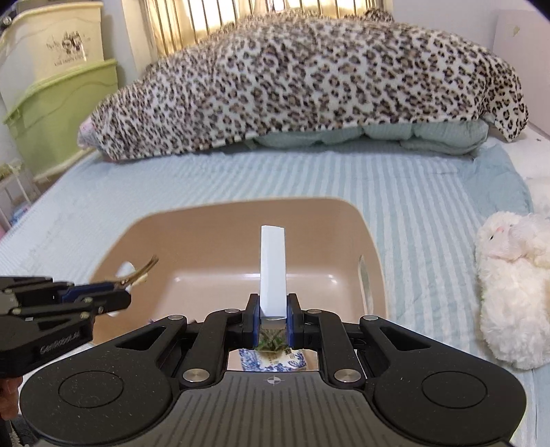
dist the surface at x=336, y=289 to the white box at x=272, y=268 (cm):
21.0
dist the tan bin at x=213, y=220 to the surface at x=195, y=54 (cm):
65.9
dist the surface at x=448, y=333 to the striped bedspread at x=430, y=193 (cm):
30.4
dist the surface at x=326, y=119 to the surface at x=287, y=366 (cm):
54.1
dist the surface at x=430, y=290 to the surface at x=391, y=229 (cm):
12.8
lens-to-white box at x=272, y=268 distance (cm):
12.7
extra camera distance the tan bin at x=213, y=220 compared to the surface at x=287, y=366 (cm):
8.5
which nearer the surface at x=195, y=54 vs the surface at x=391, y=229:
surface at x=391, y=229
